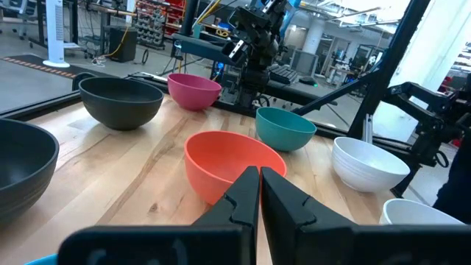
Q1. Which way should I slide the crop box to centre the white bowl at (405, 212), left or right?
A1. right

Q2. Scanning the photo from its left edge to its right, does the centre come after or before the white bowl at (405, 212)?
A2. before

